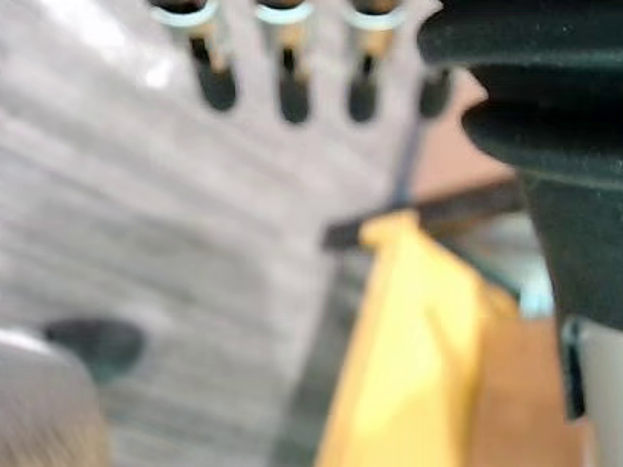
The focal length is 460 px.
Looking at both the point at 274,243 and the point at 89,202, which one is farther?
the point at 274,243

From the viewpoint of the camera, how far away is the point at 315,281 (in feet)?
2.308

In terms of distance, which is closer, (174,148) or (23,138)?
(23,138)

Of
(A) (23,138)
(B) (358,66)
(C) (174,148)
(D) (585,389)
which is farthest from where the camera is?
(C) (174,148)

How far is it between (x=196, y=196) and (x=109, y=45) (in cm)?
21.9

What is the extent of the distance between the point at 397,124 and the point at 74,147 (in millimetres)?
537

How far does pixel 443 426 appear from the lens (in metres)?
0.511

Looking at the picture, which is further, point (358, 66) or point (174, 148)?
point (174, 148)

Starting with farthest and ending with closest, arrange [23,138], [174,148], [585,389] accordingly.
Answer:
[174,148]
[23,138]
[585,389]

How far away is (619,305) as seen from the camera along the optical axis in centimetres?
6.1

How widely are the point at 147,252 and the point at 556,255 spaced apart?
1.844ft

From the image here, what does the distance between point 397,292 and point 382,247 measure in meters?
0.069

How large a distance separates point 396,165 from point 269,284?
328mm

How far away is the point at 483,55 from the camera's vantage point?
6.1cm

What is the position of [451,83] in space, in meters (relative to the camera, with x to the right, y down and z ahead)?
(0.041, -0.044, 0.133)

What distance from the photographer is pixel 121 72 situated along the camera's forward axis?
1.902 ft

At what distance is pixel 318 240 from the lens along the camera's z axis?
0.712 meters

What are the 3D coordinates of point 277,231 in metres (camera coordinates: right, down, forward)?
(-0.051, -0.004, 0.680)

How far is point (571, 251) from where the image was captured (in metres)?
0.063

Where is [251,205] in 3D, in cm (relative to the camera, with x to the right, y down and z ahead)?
(-8.6, -4.1, 66.0)

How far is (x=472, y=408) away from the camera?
20.94 inches

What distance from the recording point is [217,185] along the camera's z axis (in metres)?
0.635

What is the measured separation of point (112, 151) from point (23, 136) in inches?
3.66
